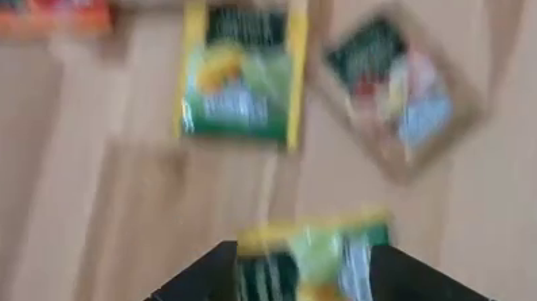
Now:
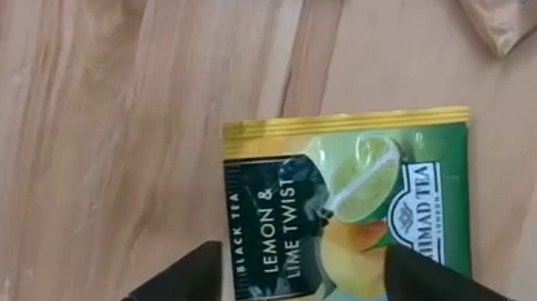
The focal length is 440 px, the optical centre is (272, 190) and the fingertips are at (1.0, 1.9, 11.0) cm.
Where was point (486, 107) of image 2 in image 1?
[397, 209]
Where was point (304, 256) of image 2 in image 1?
out of view
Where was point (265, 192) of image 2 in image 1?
[261, 270]
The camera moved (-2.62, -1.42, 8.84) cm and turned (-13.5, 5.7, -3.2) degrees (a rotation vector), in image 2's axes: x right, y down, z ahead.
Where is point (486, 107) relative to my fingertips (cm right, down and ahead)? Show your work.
In image 1: (397, 209)
Lens distortion: small
Without the rotation = (397, 209) rotated by (13.5, -5.7, 3.2) degrees = (354, 111)
Shift in x = 354 - 486 = -132 px
Pixels from centre = 354 - 272 = 82 px
Depth = (focal length * move right - pixels from centre * move ahead) / shift = (440 * (-2.62) - 82 * 8.84) / (-132) = (-1152.8 - 724.88) / (-132) = -1877.68 / (-132) = 14.2 cm
Right of the camera = (x - centre x) * depth / focal length = (486 - 272) * 14.2 / 440 = 6.9 cm
Down from the camera = (y - centre y) * depth / focal length = (107 - 190) * 14.2 / 440 = -2.7 cm
From the fingertips = (right, down, depth) - fingertips = (6.9, -2.7, 14.2) - (1.0, 1.9, 11.0) = (5.9, -4.6, 3.2) cm
Would the fingertips close on that exact spot? no
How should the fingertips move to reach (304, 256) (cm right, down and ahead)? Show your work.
In image 1: out of view, so can't triangulate
Estimated depth: about 13.6 cm
Right of the camera = (x - centre x) * depth / focal length = (304 - 272) * 13.6 / 440 = 1.0 cm
Down from the camera = (y - centre y) * depth / focal length = (256 - 190) * 13.6 / 440 = 2.0 cm
From the fingertips = (right, down, depth) - fingertips = (1.0, 2.0, 13.6) - (1.0, 1.9, 11.0) = (0.0, 0.1, 2.6) cm
Would the fingertips close on that exact spot? no
